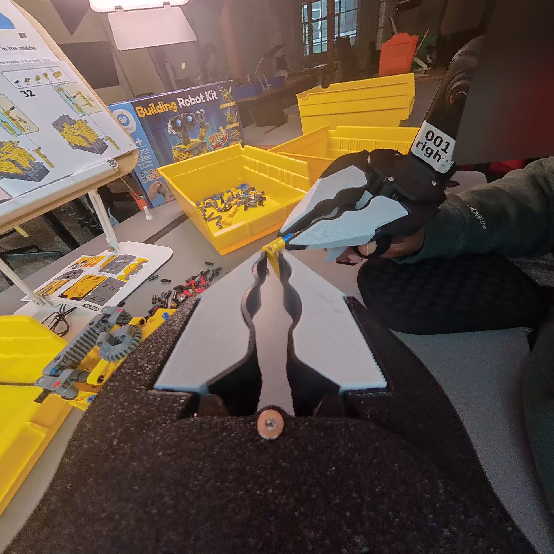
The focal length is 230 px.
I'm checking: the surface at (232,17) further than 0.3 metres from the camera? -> Yes.
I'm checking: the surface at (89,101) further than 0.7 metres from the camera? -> No.
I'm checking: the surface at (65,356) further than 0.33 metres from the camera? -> No.
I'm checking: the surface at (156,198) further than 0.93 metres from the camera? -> No.
